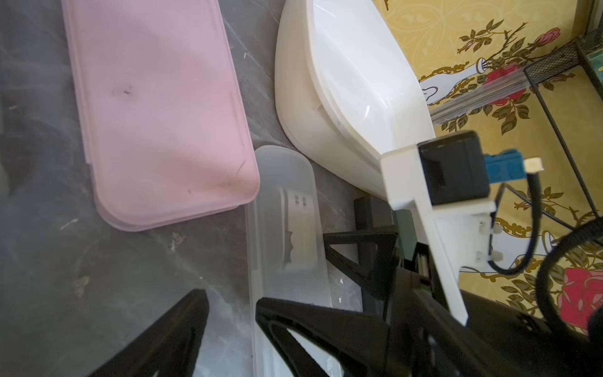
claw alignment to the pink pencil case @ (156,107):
left by 8.8 cm / up by 6.8 cm
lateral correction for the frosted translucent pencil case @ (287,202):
left
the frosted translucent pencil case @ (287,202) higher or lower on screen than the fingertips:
higher
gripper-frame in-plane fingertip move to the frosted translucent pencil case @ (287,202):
left by 1.6 cm / down by 2.3 cm
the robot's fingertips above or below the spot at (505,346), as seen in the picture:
above
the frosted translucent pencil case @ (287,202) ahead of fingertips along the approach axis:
11.6 cm
